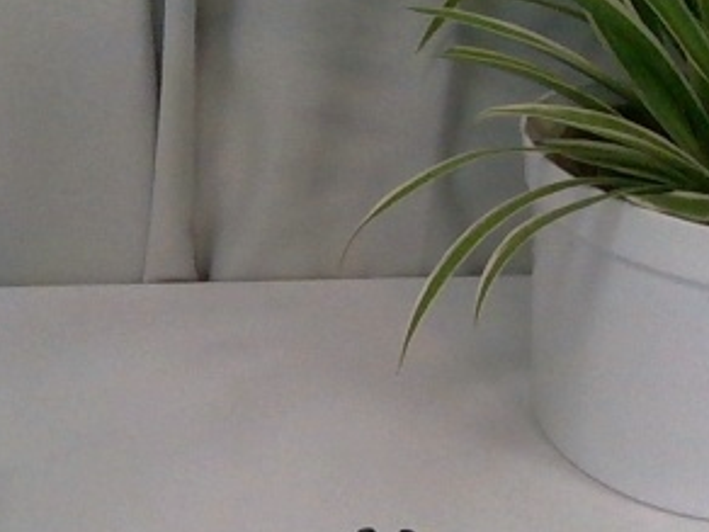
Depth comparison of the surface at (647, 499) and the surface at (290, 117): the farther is the surface at (290, 117).
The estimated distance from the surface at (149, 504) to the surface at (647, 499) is twenty centimetres.
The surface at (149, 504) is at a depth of thirty-nine centimetres.
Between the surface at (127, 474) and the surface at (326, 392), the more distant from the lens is the surface at (326, 392).
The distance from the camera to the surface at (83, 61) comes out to forty-seven centimetres.
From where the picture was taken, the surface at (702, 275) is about thirty-three centimetres away.
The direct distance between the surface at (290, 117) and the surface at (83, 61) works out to eleven centimetres.
